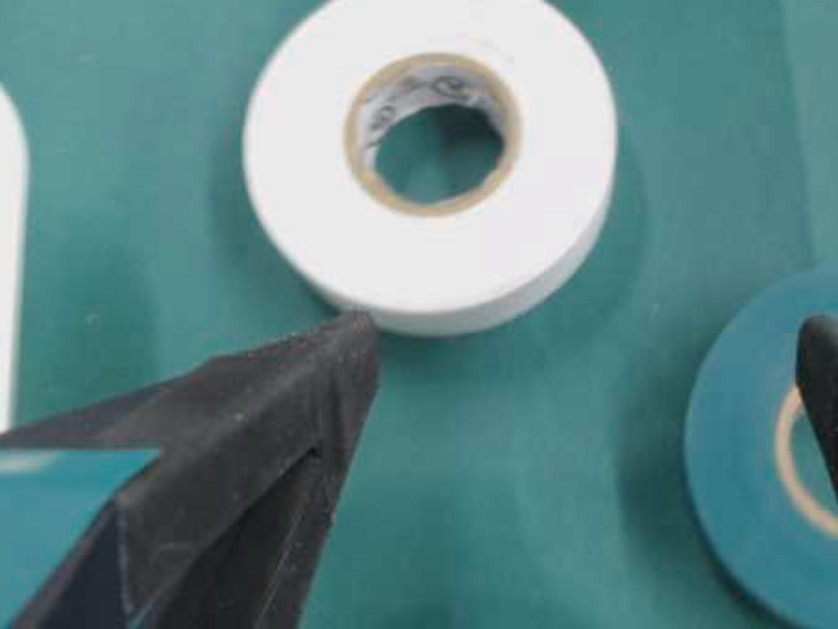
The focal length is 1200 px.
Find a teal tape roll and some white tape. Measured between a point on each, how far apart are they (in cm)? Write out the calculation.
Teal tape roll: pixel (764, 502), depth ~ 22.1 cm
White tape: pixel (407, 43), depth ~ 25.0 cm
Offset across the image ~ 11.4 cm
Depth offset = 25.0 - 22.1 = 2.9 cm
Distance = sqrt(offset across the image**2 + depth offset**2) = sqrt(11.4**2 + 2.9**2) = 11.8 cm
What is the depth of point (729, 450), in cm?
22.5
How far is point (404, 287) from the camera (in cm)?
23.4
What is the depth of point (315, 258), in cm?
23.6
